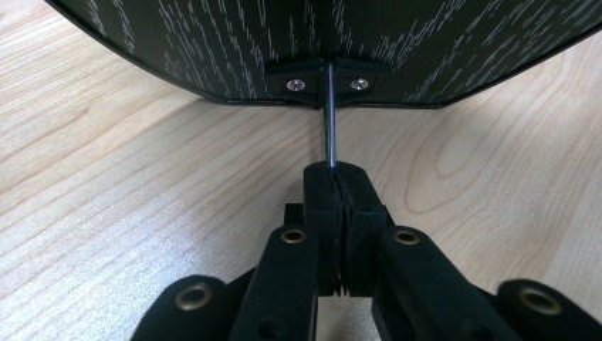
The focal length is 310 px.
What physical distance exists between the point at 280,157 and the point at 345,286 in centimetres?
6.0

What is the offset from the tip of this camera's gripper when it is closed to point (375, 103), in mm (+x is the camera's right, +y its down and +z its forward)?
(22, -37, 19)

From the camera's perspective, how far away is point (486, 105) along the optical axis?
0.468 feet

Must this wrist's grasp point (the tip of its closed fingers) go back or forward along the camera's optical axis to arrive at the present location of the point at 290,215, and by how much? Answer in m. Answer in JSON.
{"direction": "back", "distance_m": 0.027}

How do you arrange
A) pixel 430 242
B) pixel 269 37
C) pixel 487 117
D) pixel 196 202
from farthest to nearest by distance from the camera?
1. pixel 487 117
2. pixel 196 202
3. pixel 269 37
4. pixel 430 242

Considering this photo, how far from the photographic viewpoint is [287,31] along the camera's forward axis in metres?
0.088

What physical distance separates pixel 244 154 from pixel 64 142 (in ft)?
0.238

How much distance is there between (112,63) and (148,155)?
0.201ft

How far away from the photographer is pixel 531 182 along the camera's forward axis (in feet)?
0.399

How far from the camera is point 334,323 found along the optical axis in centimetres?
9.1

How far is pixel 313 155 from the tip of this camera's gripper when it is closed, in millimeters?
19

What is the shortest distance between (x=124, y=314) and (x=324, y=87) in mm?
92

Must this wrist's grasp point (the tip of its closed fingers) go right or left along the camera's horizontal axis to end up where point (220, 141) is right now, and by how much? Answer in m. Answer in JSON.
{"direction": "left", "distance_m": 0.043}

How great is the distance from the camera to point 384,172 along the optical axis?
0.121 meters

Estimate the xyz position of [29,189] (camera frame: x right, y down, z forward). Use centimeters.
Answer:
(-9.9, 0.7, 11.1)

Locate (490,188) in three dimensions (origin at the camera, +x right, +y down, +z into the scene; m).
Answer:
(0.074, 0.007, 0.119)

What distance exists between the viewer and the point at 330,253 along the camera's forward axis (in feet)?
0.247

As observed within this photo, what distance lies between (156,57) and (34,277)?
8.0cm

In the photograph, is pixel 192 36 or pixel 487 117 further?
pixel 487 117

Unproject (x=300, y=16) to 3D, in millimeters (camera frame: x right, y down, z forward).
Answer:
(0, -41, 82)

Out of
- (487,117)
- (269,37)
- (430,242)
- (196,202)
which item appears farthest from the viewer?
(487,117)

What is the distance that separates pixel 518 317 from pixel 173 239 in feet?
0.315

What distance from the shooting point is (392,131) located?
0.132 meters

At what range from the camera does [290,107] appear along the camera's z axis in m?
0.137

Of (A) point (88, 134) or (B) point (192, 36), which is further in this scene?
(A) point (88, 134)

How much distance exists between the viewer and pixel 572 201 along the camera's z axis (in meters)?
0.118
